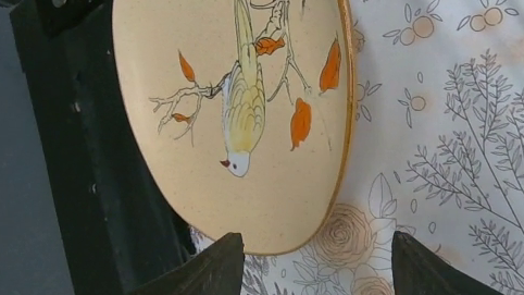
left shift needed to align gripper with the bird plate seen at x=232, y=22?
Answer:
Yep.
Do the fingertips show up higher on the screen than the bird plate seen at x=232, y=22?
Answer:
Nope.
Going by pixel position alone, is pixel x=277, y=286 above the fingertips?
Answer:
Nope.
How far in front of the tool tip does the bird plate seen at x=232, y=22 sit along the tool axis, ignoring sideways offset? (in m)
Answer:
About 0.127 meters.
